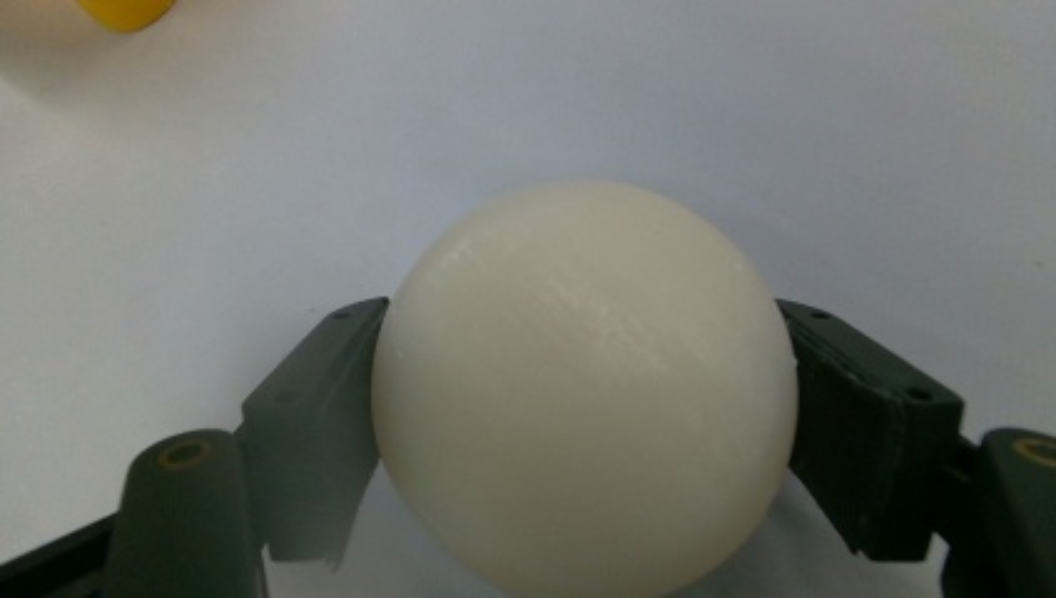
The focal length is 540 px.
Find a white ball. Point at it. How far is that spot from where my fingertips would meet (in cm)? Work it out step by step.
Where the fingertips would meet: at (569, 330), depth ~ 11.2 cm
White ball: at (584, 365), depth ~ 6.5 cm
Ahead = object depth - fingertip depth = 6.5 - 11.2 = -4.7 cm
Right of the fingertips ~ -0.2 cm
Down from the fingertips ~ 0.1 cm
Total distance = sqrt(ahead**2 + right**2 + down**2) = sqrt((-4.7)**2 + (-0.2)**2 + 0.1**2) = 4.7 cm
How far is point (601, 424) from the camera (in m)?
0.06
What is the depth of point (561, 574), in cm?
6.4
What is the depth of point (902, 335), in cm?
10.9
